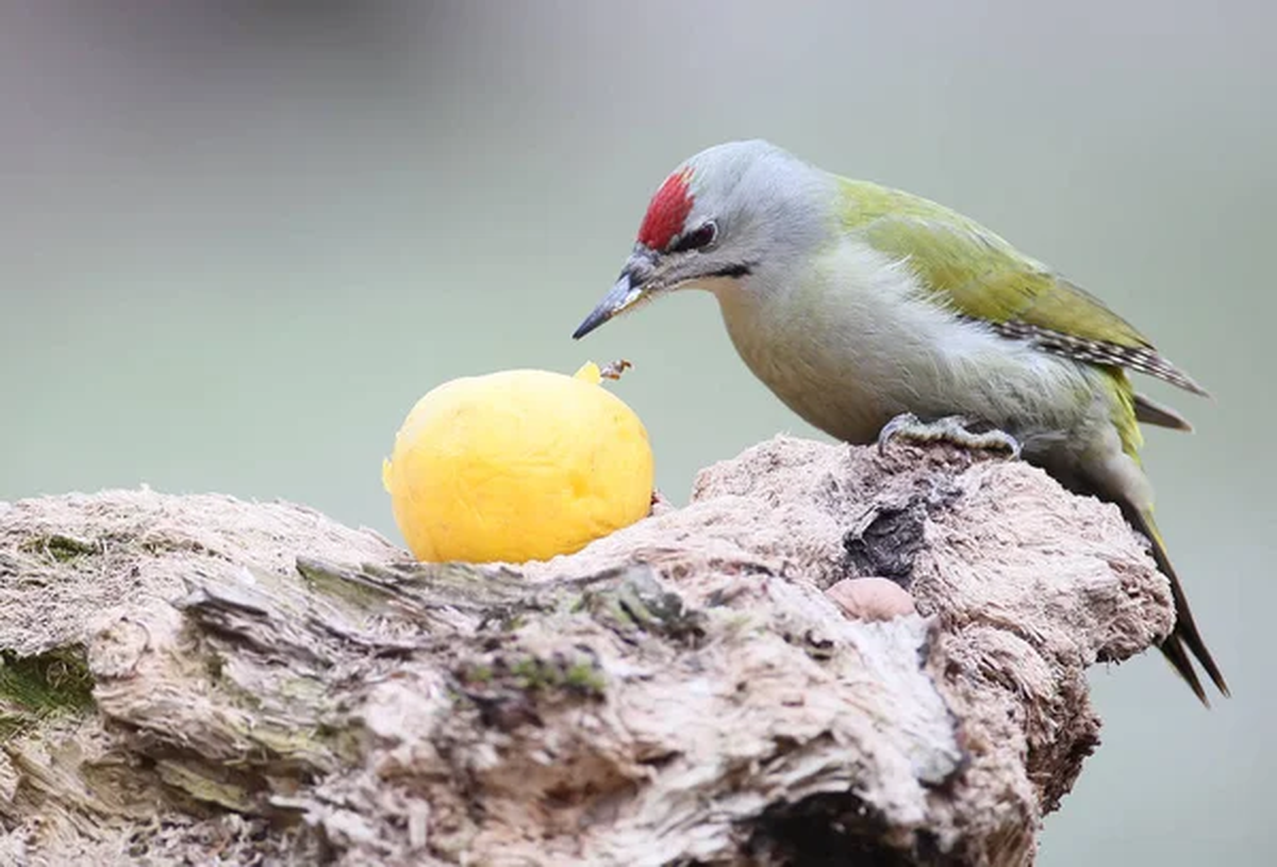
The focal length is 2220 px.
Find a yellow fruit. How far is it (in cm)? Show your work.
Pixel: (518, 467)
Edges: (386, 486), (650, 448)
Span in the image = √((650 - 386)² + (486 - 448)²) = 267 px
True span ≈ 8.5 cm
Depth = focal length · true span / span in the image = 2220 · 8.5 / 267 = 70.7 cm
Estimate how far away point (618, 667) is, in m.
0.586
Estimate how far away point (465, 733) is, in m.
0.581
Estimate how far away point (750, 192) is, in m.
0.848
